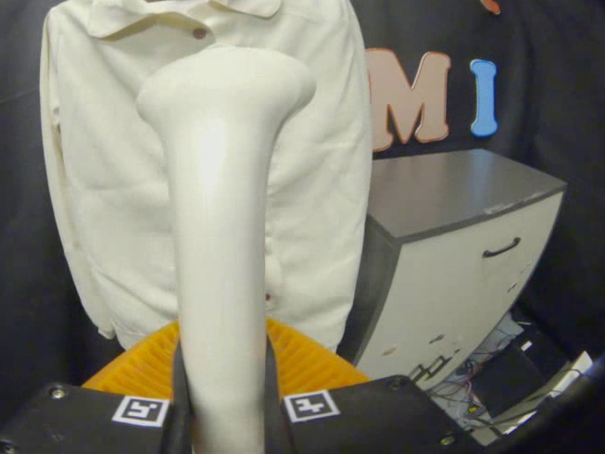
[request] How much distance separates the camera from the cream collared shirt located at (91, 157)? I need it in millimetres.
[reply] 123
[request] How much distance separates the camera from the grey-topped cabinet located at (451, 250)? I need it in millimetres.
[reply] 190
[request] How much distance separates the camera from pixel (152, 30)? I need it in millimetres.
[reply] 109
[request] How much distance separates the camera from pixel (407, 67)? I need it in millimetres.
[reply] 311
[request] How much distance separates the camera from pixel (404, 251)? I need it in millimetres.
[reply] 172
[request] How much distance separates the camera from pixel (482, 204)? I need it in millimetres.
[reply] 195
